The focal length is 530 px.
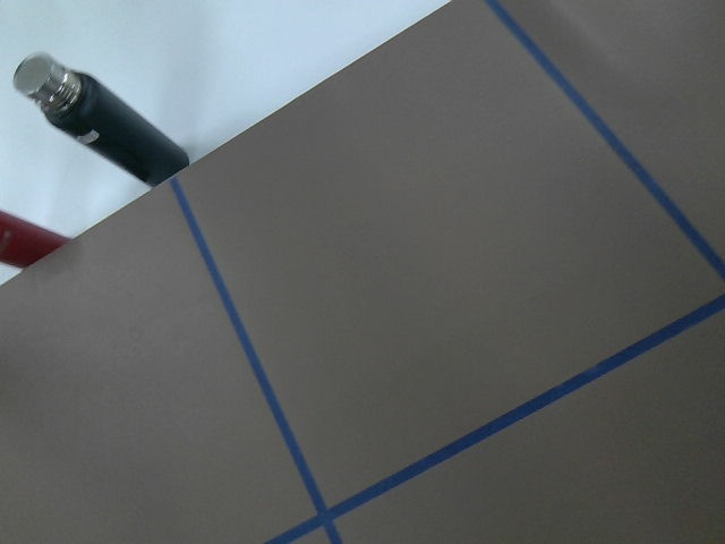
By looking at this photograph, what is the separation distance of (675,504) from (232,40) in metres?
0.762

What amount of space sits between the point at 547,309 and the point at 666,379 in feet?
0.349

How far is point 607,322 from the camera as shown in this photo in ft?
1.475

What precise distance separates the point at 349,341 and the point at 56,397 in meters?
0.333

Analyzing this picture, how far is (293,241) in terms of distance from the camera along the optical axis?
0.544 meters

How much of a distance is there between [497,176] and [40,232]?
1.858ft

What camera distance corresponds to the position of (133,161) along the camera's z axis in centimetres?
63.6

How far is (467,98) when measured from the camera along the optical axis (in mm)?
535

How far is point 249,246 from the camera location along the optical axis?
1.822 ft

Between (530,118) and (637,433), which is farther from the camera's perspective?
(530,118)

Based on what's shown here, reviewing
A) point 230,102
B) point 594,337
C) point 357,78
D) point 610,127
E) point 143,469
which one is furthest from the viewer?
point 230,102

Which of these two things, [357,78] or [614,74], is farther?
[357,78]

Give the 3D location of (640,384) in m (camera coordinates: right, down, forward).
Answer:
(0.227, 0.090, 0.431)

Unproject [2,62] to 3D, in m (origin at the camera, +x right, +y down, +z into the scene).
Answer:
(-0.600, -0.354, 0.871)

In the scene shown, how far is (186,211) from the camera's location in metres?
0.586

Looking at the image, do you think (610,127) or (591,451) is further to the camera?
(610,127)

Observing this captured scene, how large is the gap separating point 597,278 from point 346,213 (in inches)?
9.61

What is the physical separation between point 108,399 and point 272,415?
0.614 ft

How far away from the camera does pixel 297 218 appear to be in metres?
0.549

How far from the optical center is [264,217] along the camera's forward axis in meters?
0.559

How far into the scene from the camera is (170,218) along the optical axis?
0.589 metres

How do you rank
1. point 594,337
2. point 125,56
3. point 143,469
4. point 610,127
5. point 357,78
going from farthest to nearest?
1. point 125,56
2. point 357,78
3. point 143,469
4. point 610,127
5. point 594,337

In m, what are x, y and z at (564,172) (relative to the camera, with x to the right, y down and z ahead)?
(0.188, -0.095, 0.491)
